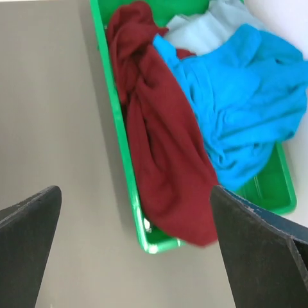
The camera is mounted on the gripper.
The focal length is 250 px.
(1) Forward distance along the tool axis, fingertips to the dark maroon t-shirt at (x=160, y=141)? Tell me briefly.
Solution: 13.3 cm in the pointing direction.
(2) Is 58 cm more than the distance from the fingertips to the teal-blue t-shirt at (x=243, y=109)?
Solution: Yes
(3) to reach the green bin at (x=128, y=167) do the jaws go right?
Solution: No
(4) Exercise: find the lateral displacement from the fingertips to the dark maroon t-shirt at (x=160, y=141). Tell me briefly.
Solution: Looks like 2.8 cm right.
